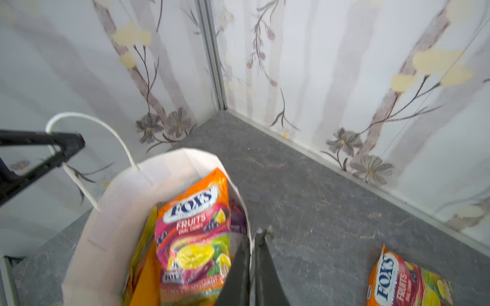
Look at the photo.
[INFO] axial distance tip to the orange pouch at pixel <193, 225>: 11.2cm
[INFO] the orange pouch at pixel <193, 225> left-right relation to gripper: left
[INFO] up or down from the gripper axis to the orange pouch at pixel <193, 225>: down
